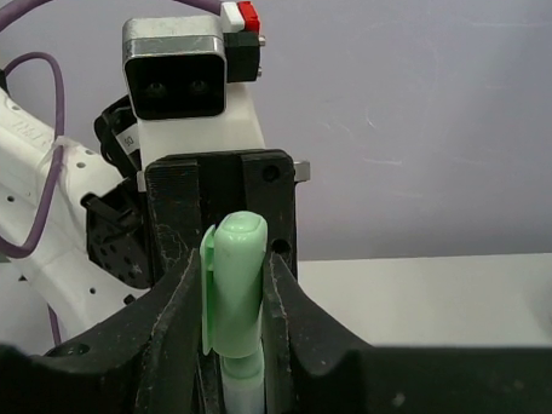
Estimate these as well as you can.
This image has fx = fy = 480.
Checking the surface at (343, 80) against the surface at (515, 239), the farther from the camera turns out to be the surface at (515, 239).
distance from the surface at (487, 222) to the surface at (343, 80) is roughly 32.1cm
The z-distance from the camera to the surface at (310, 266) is 75.2cm.
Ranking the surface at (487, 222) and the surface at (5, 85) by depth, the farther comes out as the surface at (487, 222).
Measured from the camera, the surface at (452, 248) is 77.9cm away.
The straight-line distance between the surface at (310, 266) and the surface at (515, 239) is 32.5cm.
